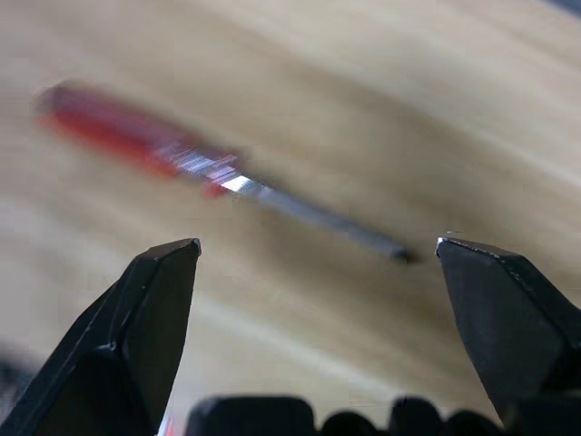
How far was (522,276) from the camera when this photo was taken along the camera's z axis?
0.07 m

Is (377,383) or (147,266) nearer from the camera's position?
(147,266)

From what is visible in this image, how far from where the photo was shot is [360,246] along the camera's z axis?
176mm

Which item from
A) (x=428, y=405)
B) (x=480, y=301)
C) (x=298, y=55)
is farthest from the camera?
(x=298, y=55)

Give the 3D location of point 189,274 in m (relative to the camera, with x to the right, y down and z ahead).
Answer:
(-0.027, 0.015, 0.096)

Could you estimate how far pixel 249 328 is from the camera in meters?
0.17

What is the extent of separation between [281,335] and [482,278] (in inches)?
4.31

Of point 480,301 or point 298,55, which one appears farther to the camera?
point 298,55

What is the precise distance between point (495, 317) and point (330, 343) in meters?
0.10

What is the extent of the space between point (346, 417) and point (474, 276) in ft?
0.16

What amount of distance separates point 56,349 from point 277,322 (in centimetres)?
11.8

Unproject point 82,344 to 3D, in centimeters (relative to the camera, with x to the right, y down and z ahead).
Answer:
(-3.6, 2.1, 6.1)

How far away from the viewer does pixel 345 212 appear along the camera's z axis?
17.8 centimetres

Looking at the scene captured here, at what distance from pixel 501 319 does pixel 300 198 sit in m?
0.12

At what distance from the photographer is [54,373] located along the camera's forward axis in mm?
58

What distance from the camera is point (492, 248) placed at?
8.7 cm

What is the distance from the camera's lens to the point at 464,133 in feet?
0.63

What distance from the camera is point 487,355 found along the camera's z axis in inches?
3.11

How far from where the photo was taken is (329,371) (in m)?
0.17

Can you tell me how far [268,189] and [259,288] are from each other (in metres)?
0.05

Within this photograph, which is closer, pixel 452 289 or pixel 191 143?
pixel 452 289

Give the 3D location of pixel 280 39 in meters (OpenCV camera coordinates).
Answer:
(-0.006, -0.098, 0.193)

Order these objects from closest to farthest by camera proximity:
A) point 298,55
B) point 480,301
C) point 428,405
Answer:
point 428,405
point 480,301
point 298,55
